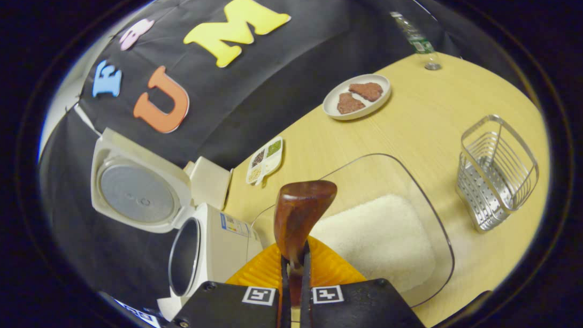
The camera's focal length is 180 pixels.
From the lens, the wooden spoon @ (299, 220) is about 86 mm away.
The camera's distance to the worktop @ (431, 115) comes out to 237 mm.
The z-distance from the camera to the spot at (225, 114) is 641 mm.
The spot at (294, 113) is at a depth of 652 mm.
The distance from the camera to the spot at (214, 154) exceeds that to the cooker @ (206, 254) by 571 mm.
